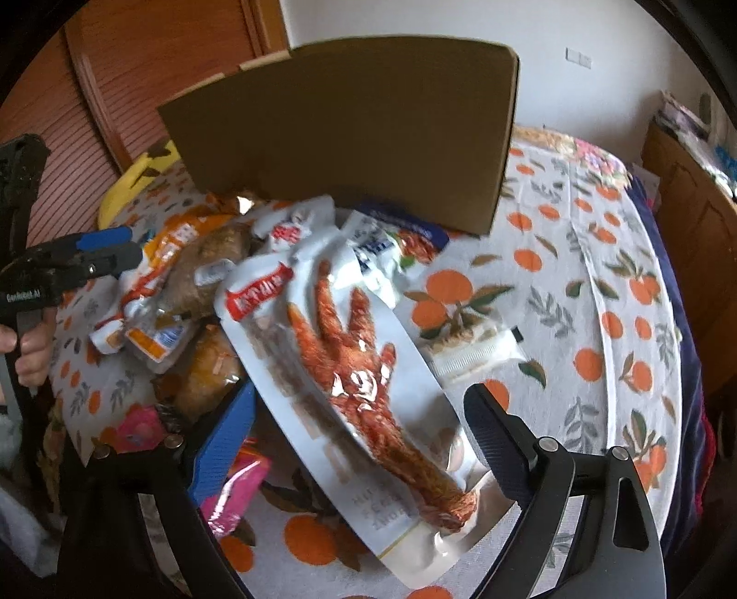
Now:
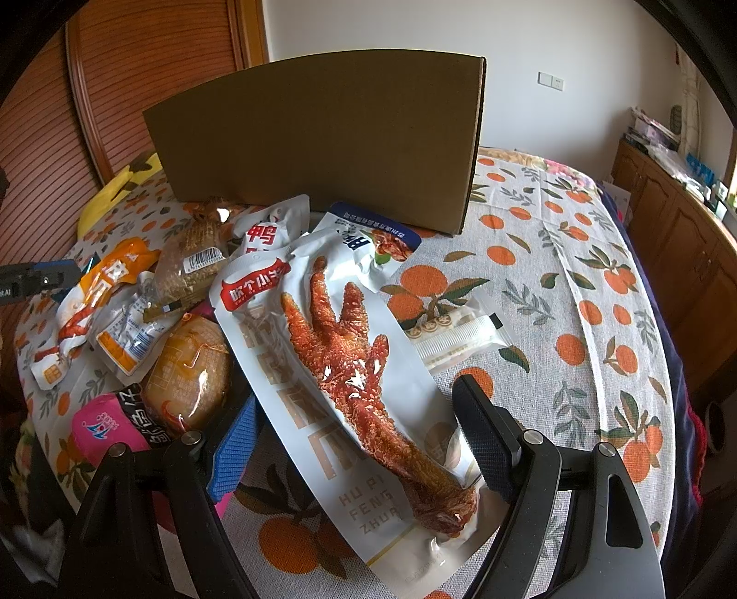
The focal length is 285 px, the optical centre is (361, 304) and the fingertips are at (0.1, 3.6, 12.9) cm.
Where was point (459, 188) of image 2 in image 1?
[489, 188]
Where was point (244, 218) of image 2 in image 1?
[265, 217]
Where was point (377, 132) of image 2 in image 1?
[402, 130]
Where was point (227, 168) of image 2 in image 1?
[248, 163]
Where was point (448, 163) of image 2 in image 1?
[478, 164]
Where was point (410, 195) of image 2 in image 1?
[437, 194]
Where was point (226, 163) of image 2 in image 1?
[246, 158]
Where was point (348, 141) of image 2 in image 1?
[372, 138]
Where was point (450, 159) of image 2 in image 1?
[480, 159]
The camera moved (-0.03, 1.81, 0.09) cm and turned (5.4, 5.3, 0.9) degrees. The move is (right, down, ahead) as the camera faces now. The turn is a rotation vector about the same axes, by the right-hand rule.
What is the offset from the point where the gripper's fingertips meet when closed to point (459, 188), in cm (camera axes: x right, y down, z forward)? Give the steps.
Same point in image 1: (489, 188)
Lens distortion: large, but it has little effect on this depth
With the camera's turn undone = (489, 188) rotated by (-5.4, -5.3, -0.9) degrees = (453, 220)
Disparity in y = 220 - 188 = 32 px
Pixels from centre = 220 - 304 = -84 px
Depth = (focal length · move down - pixels from centre · move ahead) / disparity = (285 · 1.81 - (-84) · 0.09) / 32 = (515.85 - (-7.56)) / 32 = 523.41 / 32 = 16.4 cm
Right of the camera ≈ 6.3 cm
Down from the camera ≈ -7.5 cm
Offset = (right, down, depth) - fingertips = (6.3, -7.5, 16.4) - (0.1, 3.6, 12.9) = (6.2, -11.1, 3.5) cm
Between the fingers? no
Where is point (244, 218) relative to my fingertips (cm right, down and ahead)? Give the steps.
Same point in image 1: (265, 217)
Lens distortion: small
With the camera's turn undone = (265, 217) rotated by (-5.4, -5.3, -0.9) degrees = (236, 245)
Disparity in y = 245 - 218 = 27 px
Pixels from centre = 245 - 304 = -59 px
Depth = (focal length · move down - pixels from centre · move ahead) / disparity = (285 · 1.81 - (-59) · 0.09) / 27 = (515.85 - (-5.31)) / 27 = 521.16 / 27 = 19.3 cm
Right of the camera ≈ -8.7 cm
Down from the camera ≈ -6.4 cm
Offset = (right, down, depth) - fingertips = (-8.7, -6.4, 19.3) - (0.1, 3.6, 12.9) = (-8.8, -10.0, 6.4) cm
Between the fingers? no
